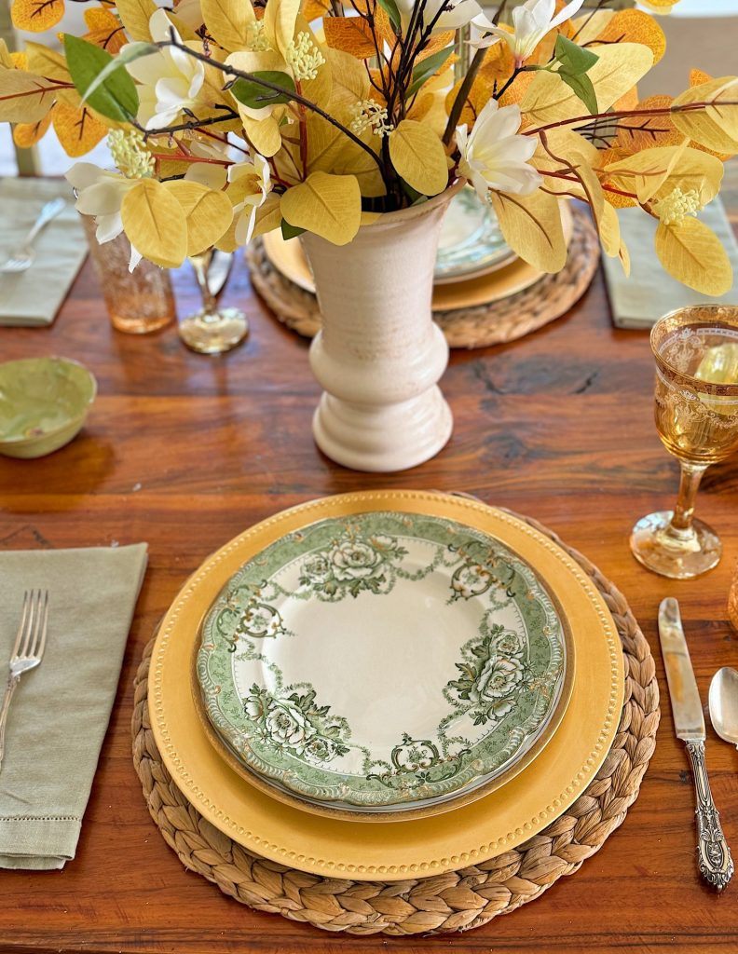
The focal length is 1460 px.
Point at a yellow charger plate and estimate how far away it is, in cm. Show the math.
Location: (420, 834)
Edge pixels: (157, 742), (622, 692)
Size in pixels = √((622 - 157)² + (742 - 692)²) = 468 px
Physical size ≈ 32.3 cm
Depth = focal length · physical size / size in pixels = 1460 · 32.3 / 468 = 100.8 cm
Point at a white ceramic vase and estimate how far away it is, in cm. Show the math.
Location: (382, 344)
Edge pixels: (376, 470), (385, 214)
Size in pixels = √((385 - 376)² + (470 - 214)²) = 256 px
Physical size ≈ 21.1 cm
Depth = focal length · physical size / size in pixels = 1460 · 21.1 / 256 = 120.3 cm
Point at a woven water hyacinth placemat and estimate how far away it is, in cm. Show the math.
Location: (430, 892)
Edge pixels: (185, 865), (644, 770)
Size in pixels = √((644 - 185)² + (865 - 770)²) = 469 px
Physical size ≈ 31.1 cm
Depth = focal length · physical size / size in pixels = 1460 · 31.1 / 469 = 96.8 cm
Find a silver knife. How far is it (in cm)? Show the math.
Location: (693, 741)
Edge pixels: (664, 600), (722, 889)
Size in pixels = √((722 - 664)² + (889 - 600)²) = 295 px
Physical size ≈ 21.0 cm
Depth = focal length · physical size / size in pixels = 1460 · 21.0 / 295 = 103.9 cm
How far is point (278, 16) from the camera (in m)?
0.931
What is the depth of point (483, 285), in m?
1.463
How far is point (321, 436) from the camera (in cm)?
129.3
